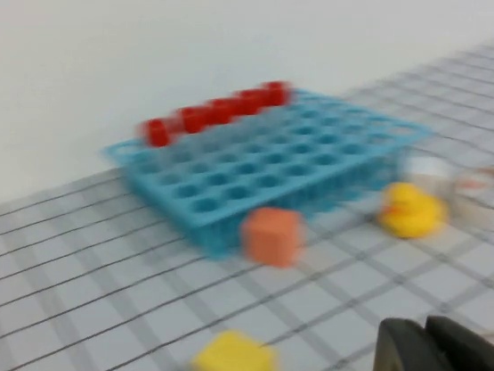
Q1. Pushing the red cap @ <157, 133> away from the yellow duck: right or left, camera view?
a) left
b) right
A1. a

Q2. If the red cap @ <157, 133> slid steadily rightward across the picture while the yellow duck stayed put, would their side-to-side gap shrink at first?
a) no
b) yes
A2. b

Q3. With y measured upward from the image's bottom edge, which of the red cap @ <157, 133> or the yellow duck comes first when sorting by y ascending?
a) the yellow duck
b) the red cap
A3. a

